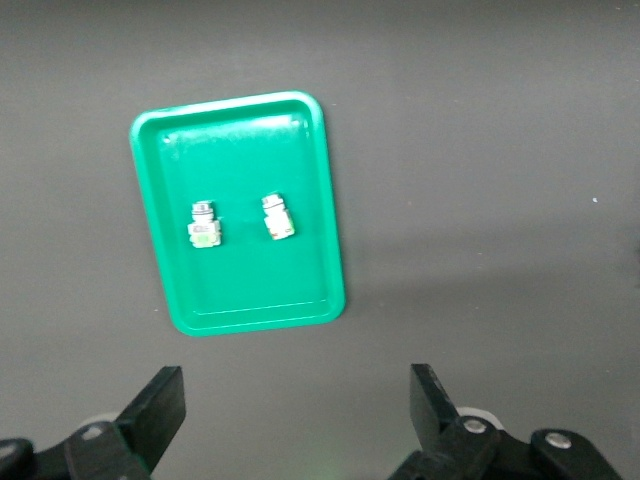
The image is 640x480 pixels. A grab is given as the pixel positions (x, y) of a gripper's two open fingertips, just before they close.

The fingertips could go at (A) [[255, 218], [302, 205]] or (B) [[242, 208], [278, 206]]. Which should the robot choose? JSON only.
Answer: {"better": "A", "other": "finger_hits_object"}

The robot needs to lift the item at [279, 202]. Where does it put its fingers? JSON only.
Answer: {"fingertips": [[262, 219], [296, 208]]}

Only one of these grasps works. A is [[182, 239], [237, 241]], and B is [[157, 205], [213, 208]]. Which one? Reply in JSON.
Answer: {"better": "A", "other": "blocked"}

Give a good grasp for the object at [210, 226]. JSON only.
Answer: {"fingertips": [[187, 223], [227, 221]]}

